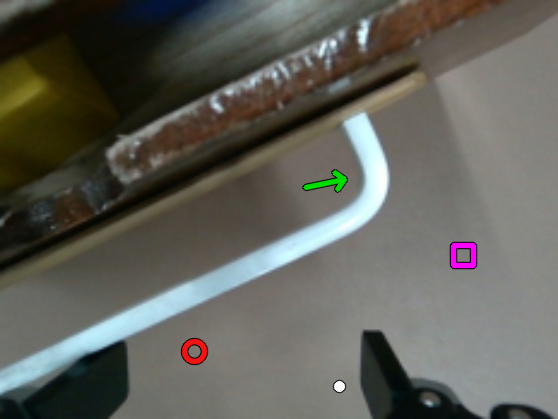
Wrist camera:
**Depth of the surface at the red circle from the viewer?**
27.6 cm

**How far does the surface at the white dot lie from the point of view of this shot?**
27.2 cm

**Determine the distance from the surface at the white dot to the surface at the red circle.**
10.0 cm

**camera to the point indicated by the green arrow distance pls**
27.2 cm

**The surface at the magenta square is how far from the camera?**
26.9 cm

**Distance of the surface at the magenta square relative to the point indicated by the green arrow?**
9.1 cm

